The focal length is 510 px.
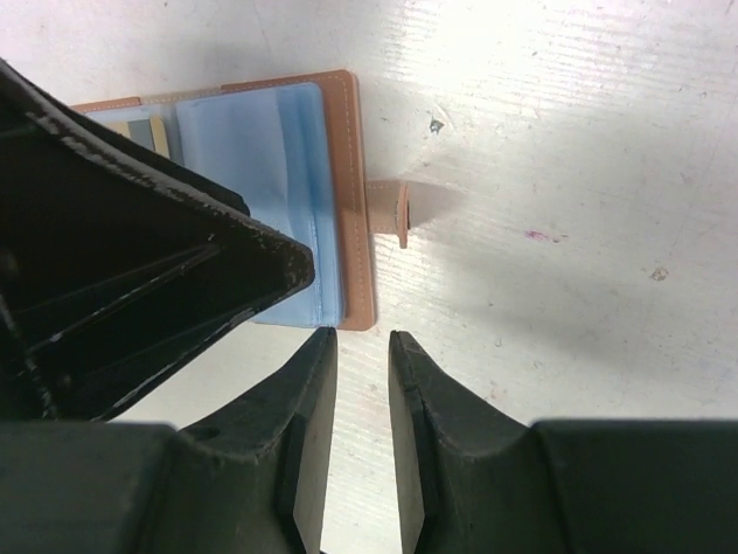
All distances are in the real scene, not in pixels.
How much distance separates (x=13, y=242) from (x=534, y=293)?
162mm

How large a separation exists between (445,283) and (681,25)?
11.4cm

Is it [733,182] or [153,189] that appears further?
[733,182]

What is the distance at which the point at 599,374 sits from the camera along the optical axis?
0.19 metres

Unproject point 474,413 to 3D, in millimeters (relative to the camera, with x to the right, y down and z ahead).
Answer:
(17, 22, 83)

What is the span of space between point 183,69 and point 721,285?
0.734 ft

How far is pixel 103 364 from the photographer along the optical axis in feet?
0.40

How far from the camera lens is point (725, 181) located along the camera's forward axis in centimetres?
16.0

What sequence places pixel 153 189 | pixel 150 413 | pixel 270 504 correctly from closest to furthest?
pixel 270 504 < pixel 153 189 < pixel 150 413

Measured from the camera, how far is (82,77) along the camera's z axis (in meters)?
0.24

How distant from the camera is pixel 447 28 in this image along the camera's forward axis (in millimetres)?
176

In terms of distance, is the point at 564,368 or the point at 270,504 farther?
the point at 564,368

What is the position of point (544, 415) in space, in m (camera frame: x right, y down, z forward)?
(0.071, 0.056, 0.203)

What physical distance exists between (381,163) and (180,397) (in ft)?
0.56

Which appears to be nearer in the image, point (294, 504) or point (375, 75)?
point (294, 504)

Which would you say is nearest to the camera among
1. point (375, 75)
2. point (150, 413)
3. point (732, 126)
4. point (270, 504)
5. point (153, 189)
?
point (270, 504)

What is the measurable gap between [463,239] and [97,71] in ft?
0.60

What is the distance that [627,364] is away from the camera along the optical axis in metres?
0.19

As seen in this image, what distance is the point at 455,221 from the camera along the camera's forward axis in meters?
0.19

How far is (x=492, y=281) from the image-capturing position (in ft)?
0.64

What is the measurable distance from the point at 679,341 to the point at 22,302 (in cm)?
19.7

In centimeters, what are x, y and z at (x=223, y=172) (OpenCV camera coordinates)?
(-6.1, -4.4, 21.3)

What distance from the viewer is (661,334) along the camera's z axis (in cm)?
17.9
